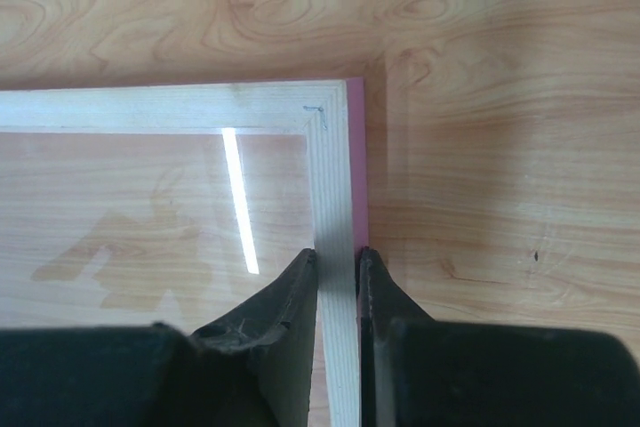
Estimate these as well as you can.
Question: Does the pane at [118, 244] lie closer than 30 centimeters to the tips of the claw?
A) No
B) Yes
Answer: B

